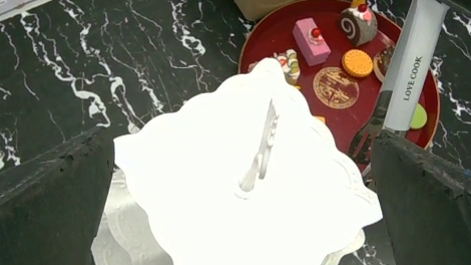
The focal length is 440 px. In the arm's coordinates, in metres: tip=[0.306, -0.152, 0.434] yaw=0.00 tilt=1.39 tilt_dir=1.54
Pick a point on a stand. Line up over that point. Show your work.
Stand: pixel (242, 209)
Spot straight below the gripper: (206, 226)
Error right in the picture ≈ 0.024 m
Error up in the picture ≈ 0.013 m
Picture right, in the arm's axes = (cos(yaw), sin(yaw)) = (cos(0.00), sin(0.00)) = (1.000, 0.000)
Picture up, in the arm's axes = (-sin(yaw), cos(yaw)) = (0.000, 1.000)
Move = error right × picture right + error up × picture up = 0.024 × (1.000, 0.000) + 0.013 × (0.000, 1.000) = (0.024, 0.013) m
New position = tip + move = (0.306, -0.152) + (0.024, 0.013) = (0.330, -0.139) m
Length of the move = √(0.024² + 0.013²) = 0.027 m
Lined up before the move (within 0.02 m)? 0.027 ≥ 0.02, so no
